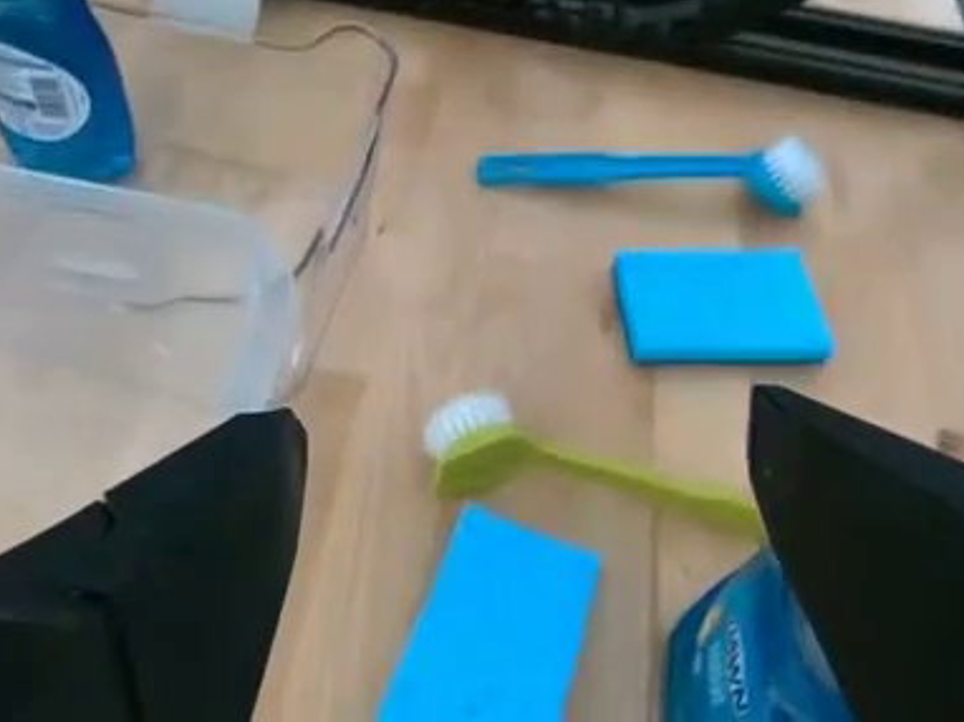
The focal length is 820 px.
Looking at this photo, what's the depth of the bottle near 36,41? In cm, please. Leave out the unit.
37.5
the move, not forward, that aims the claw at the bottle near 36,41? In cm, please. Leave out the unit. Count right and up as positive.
(-19.9, 2.9)
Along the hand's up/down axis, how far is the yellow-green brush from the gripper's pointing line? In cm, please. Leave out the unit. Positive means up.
-12.8
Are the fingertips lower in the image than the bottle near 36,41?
Yes.
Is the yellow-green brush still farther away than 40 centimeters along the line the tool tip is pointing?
No.
